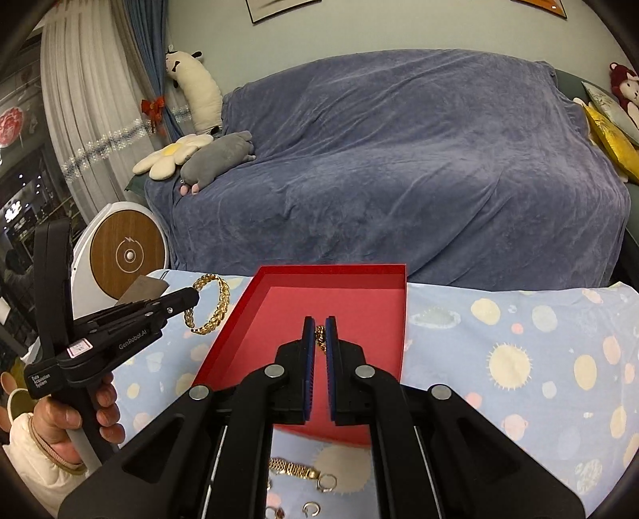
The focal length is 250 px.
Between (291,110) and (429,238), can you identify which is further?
(291,110)

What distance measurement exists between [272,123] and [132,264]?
3.513 ft

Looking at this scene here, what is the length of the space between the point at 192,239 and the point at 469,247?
1168 millimetres

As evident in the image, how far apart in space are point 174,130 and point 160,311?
5.852 feet

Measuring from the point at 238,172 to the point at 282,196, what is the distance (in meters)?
0.398

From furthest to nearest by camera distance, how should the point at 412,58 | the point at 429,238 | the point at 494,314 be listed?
1. the point at 412,58
2. the point at 429,238
3. the point at 494,314

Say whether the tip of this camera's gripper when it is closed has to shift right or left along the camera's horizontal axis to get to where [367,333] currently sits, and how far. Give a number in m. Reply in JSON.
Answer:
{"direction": "right", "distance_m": 0.063}

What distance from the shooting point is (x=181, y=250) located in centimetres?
116.3

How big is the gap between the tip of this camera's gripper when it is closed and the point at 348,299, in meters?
0.248

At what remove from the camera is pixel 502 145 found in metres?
0.675

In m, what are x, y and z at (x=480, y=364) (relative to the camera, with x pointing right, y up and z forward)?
(0.196, -0.128, 0.232)

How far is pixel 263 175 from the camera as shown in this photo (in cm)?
96.5

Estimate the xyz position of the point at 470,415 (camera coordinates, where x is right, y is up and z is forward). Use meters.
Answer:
(0.045, -0.046, 0.052)

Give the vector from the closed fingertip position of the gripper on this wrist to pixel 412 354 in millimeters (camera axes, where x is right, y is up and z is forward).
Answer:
(113, -81, 144)

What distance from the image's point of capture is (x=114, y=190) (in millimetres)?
1106

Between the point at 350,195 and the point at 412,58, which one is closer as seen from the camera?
the point at 350,195

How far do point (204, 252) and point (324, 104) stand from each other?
915mm

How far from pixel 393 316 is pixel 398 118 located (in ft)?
3.008

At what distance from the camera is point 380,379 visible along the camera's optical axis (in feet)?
0.241

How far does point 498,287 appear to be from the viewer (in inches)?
25.24

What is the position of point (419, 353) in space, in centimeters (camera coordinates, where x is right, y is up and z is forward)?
(12.3, -11.7, 27.1)

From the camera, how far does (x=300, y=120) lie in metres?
1.108

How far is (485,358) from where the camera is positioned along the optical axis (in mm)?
235

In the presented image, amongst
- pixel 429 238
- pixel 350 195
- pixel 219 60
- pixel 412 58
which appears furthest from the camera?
pixel 219 60

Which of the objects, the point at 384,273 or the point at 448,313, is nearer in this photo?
the point at 448,313

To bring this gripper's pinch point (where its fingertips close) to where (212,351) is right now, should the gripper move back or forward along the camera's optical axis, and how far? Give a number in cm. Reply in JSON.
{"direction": "forward", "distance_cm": 16.3}

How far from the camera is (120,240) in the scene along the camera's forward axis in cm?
87.9
